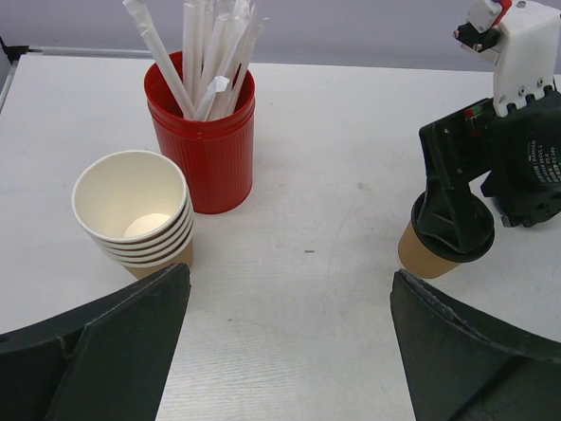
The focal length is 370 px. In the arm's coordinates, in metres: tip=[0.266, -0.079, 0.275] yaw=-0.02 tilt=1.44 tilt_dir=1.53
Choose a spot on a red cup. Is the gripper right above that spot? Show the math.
Red cup: at (211, 152)
Spot straight below the gripper: (261, 386)
Offset right in the image ≈ -0.066 m
Offset up in the image ≈ 0.195 m
Image right, in the arm's axes = (cos(yaw), sin(yaw)) = (cos(-0.02), sin(-0.02)) = (1.000, -0.020)
Image up, in the arm's axes = (-sin(yaw), cos(yaw)) = (0.020, 1.000)
Move = offset right × image right + offset up × image up = -0.066 × (1.000, -0.020) + 0.195 × (0.020, 1.000) = (-0.062, 0.196) m
Target = tip + move = (0.266, -0.079) + (-0.062, 0.196) = (0.204, 0.117) m
Distance to move = √((-0.062)² + 0.196²) = 0.206 m
Lined up (within 0.02 m)? 0.206 ≥ 0.02, so no
